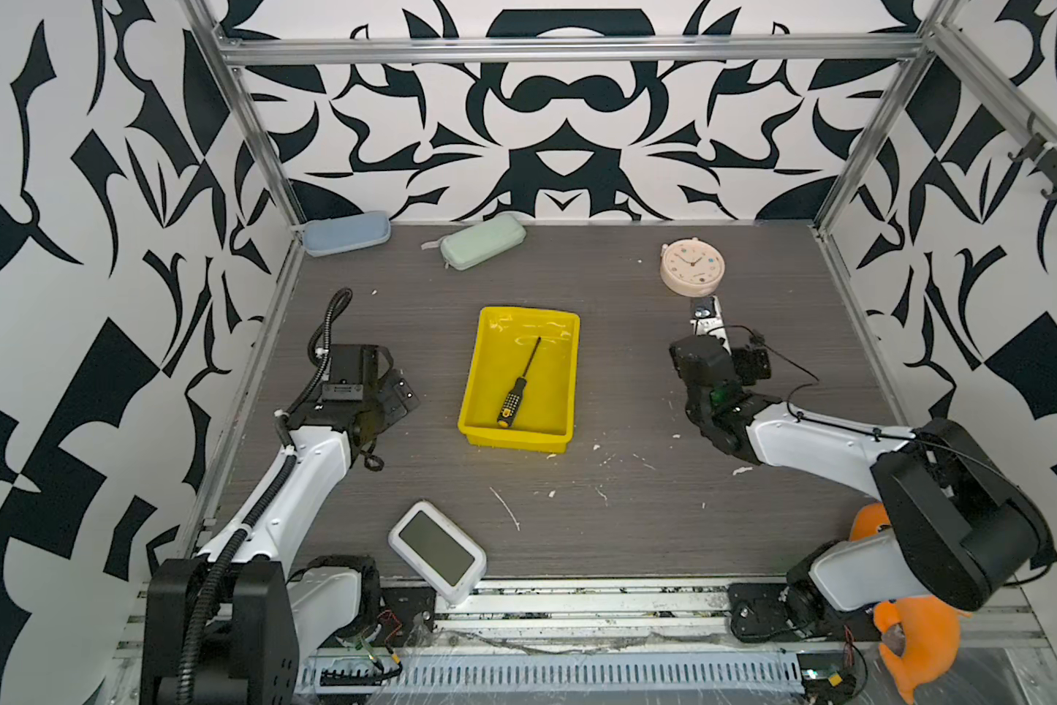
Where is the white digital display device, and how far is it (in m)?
(428, 546), 0.772 m
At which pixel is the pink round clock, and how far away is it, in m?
(691, 267), 1.123 m
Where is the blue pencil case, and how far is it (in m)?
(326, 237), 1.188 m
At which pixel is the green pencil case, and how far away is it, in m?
(467, 248), 1.167 m
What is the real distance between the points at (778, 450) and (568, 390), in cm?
35.9
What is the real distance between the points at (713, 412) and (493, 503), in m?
0.375
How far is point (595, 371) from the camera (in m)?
0.939
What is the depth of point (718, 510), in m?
0.848
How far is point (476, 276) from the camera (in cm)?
115.8
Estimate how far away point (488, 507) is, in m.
0.855
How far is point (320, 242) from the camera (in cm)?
117.7
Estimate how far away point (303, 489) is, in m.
0.511
